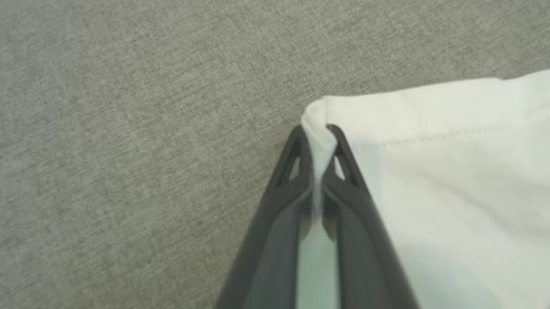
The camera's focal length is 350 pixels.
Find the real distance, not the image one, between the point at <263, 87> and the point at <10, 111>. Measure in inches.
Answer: 3.7 inches.
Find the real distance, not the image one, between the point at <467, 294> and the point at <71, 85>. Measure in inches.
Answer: 6.1 inches.
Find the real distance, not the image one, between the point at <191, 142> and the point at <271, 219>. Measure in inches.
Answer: 2.4 inches.
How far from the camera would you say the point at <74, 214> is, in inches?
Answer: 4.8 inches.
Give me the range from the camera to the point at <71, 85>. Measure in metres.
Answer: 0.133 metres.
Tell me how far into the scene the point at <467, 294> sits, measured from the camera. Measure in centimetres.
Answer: 10.6 centimetres.
